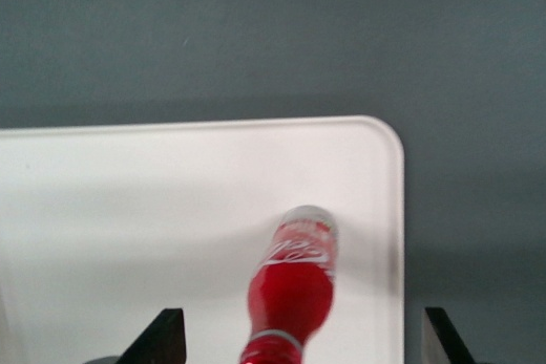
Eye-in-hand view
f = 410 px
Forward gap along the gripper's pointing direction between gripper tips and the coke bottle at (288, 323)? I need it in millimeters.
about 17 millimetres
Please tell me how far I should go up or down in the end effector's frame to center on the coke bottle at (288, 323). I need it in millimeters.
down 12 millimetres
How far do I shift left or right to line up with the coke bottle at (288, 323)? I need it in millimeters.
left 6 millimetres
